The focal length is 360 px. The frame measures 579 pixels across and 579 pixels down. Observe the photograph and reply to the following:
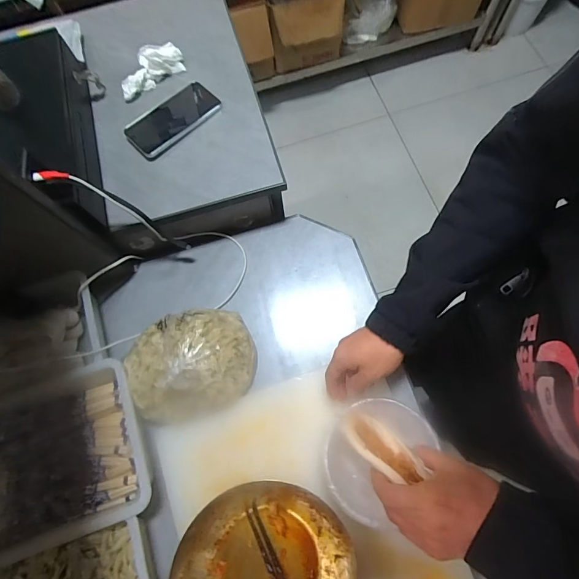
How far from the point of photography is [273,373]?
0.583m

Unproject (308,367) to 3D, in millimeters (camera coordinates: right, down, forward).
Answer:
(32, 130, 595)

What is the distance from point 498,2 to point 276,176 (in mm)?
1485

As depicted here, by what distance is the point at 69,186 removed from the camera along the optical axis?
0.463 meters

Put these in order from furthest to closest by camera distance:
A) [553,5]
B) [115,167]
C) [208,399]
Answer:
[553,5] → [115,167] → [208,399]

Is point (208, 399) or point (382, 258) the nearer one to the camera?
point (208, 399)

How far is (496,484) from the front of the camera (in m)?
0.353

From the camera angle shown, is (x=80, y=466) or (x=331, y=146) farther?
(x=331, y=146)

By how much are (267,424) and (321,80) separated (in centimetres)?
155.2

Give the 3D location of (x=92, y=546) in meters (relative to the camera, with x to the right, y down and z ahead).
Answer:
(-0.256, 0.335, 0.467)

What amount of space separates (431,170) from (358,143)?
1.154 feet

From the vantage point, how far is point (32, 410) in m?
0.514

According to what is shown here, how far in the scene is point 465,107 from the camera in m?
1.629

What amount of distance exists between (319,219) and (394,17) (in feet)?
2.760

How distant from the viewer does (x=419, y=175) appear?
1.590 metres

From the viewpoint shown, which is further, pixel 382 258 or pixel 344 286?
pixel 382 258

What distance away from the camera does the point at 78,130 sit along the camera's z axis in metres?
0.569

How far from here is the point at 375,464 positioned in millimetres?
396

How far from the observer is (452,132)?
5.341ft

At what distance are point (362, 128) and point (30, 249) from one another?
4.839 feet

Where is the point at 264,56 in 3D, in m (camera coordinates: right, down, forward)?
(-0.093, -0.846, 1.306)

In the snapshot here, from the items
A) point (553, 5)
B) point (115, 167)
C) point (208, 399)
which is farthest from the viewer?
point (553, 5)

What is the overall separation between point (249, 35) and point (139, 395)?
1259mm
